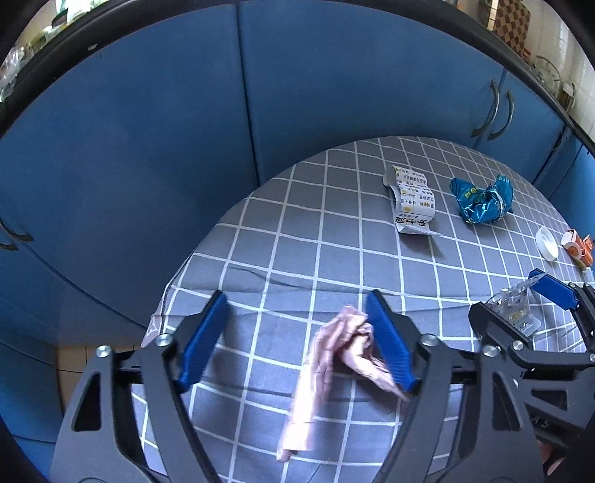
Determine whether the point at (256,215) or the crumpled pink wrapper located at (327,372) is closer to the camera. The crumpled pink wrapper located at (327,372) is closer.
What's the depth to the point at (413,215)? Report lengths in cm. Estimated at 14.1 centimetres.
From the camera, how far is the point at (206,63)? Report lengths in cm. That's 12.1 centimetres.
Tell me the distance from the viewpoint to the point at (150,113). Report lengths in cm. It's roughly 13.2 centimetres from the lens.
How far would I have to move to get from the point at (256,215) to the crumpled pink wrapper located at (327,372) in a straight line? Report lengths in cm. About 10.6 centimetres apart.
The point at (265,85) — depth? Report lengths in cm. 15.3 centimetres.
